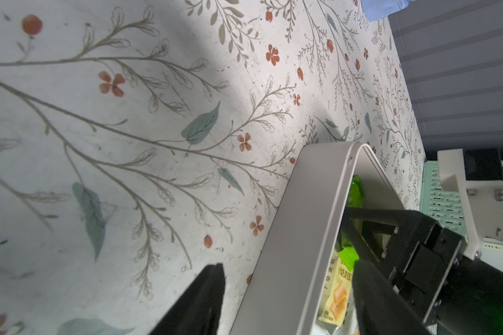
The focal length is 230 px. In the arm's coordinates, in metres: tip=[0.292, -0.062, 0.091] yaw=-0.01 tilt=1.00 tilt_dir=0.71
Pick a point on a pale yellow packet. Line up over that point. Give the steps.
Pale yellow packet: at (337, 286)
Where the gripper would land: (192, 240)
Gap right in the picture ≈ 0.144 m
Gap up in the picture ≈ -0.067 m
Picture right, in the arm's axes = (cos(yaw), sin(yaw)) = (cos(-0.01), sin(-0.01)) = (1.000, -0.010)
Picture up, in the arm's axes = (-sin(yaw), cos(yaw)) = (0.010, 1.000)
Move = gap right × picture right + gap up × picture up = 0.144 × (1.000, -0.010) + (-0.067) × (0.010, 1.000) = (0.143, -0.068) m
Goal = tip + move = (0.292, -0.062) + (0.143, -0.068) = (0.435, -0.130) m
Distance to move = √(0.143² + (-0.068)²) = 0.158 m
Lined up before the move (within 0.02 m)? 0.158 ≥ 0.02, so no
